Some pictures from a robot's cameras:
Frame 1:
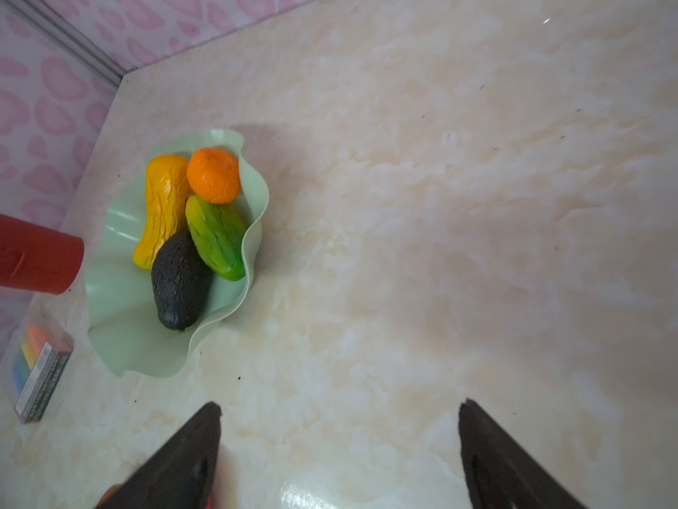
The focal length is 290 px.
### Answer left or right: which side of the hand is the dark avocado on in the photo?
left

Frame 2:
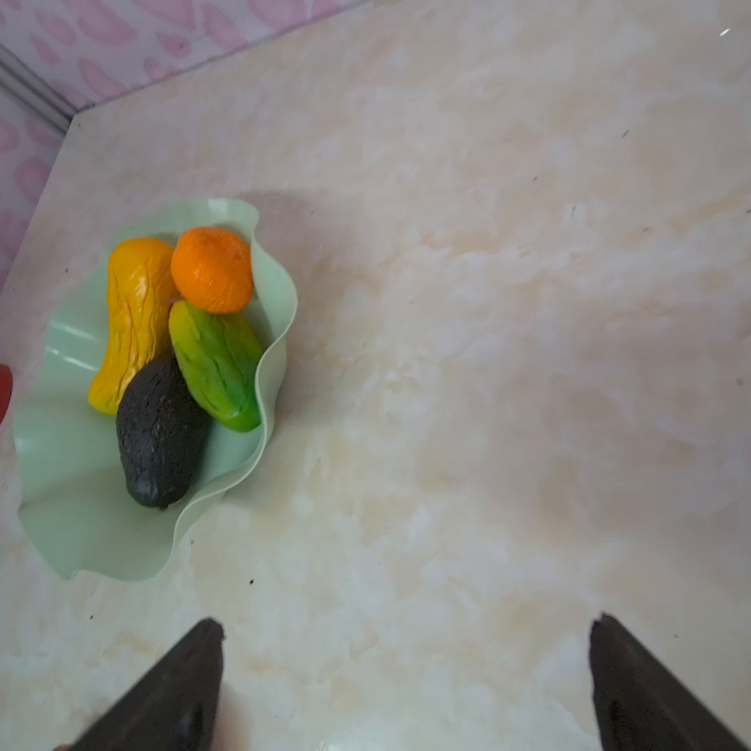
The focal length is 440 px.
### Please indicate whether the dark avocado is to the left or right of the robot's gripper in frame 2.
left

